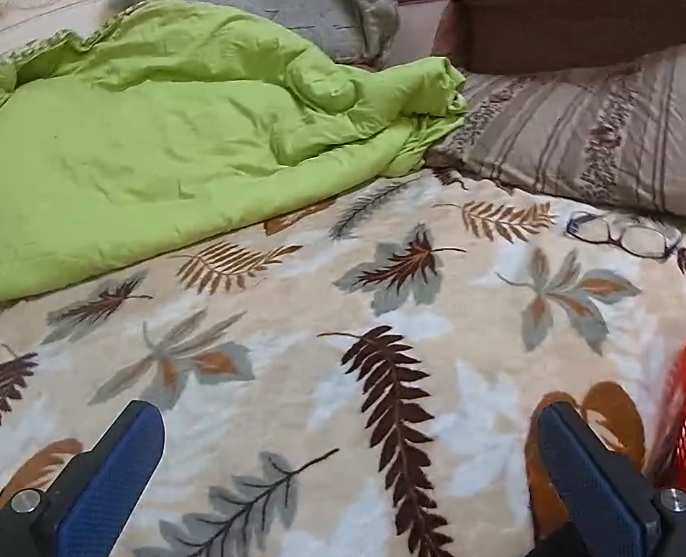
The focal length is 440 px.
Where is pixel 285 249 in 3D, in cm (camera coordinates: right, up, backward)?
(-7.2, 3.6, -55.2)

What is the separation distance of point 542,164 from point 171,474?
63.0 centimetres

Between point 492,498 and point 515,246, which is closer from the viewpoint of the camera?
point 492,498

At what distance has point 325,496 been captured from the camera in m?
0.240

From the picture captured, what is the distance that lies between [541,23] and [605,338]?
0.740m

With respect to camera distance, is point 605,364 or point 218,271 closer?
point 605,364

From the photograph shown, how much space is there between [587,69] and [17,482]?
3.376ft

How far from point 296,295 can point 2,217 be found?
485 millimetres

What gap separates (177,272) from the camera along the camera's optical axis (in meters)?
0.546

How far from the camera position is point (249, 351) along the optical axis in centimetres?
38.8

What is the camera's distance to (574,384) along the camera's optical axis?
28.8 centimetres

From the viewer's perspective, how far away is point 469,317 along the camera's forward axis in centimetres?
38.0

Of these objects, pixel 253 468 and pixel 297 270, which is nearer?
pixel 253 468

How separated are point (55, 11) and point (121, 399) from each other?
920mm

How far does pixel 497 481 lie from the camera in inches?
9.29

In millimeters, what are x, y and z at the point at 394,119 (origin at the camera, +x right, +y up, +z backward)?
(92, 285, -757)

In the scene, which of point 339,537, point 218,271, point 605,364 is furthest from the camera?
point 218,271

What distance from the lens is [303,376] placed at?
347 mm

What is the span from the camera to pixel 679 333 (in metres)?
0.312

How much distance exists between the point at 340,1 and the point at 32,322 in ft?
3.045

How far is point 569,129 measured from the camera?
24.04 inches

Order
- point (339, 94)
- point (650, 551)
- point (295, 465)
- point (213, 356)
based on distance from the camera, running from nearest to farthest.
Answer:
point (650, 551)
point (295, 465)
point (213, 356)
point (339, 94)

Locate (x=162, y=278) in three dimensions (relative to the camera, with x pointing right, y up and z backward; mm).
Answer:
(-232, 0, -538)
